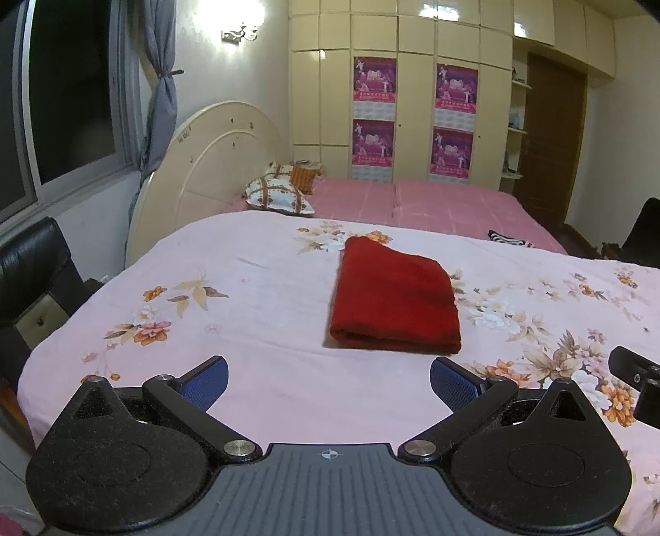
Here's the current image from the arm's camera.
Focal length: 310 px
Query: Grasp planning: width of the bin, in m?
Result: I can't see the bin here.
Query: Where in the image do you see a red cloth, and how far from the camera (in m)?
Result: (393, 300), 0.508 metres
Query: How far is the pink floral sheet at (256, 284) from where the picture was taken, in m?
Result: 0.608 metres
